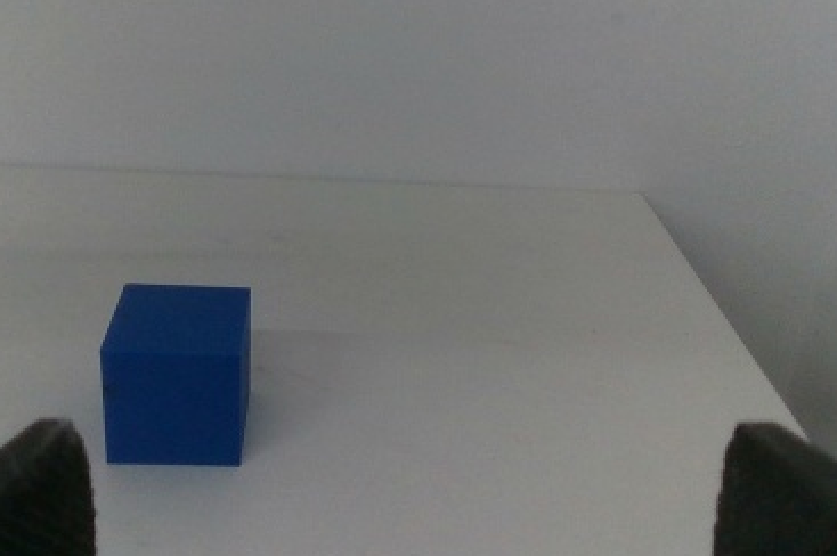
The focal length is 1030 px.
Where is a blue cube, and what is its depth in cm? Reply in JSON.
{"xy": [176, 347], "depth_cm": 37.3}
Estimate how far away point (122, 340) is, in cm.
37.6
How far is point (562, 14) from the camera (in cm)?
62.3
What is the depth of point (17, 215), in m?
0.595
